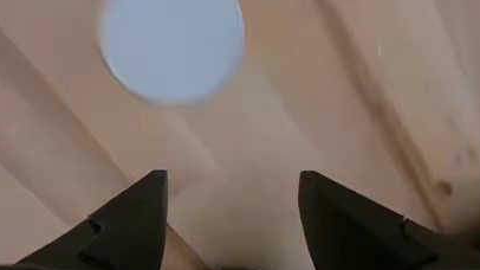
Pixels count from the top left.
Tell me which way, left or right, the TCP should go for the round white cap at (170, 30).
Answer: Left for the round white cap at (170, 30).
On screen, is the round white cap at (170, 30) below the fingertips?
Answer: No.
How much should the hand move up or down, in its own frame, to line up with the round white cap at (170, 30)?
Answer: You'd move 4.0 cm up.
